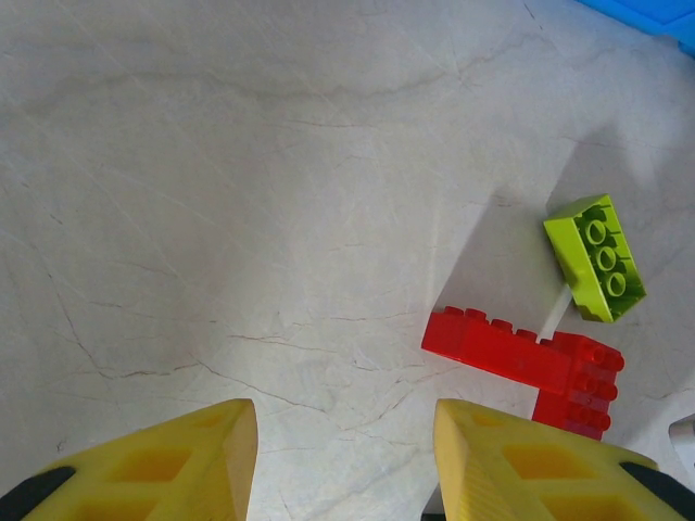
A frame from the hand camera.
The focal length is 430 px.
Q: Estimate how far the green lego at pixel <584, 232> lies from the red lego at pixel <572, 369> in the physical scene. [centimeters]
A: 7.3
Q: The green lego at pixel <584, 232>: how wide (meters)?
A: 0.038
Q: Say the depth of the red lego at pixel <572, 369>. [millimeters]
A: 223
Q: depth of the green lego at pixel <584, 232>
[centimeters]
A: 22.5
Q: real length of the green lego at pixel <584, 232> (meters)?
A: 0.066
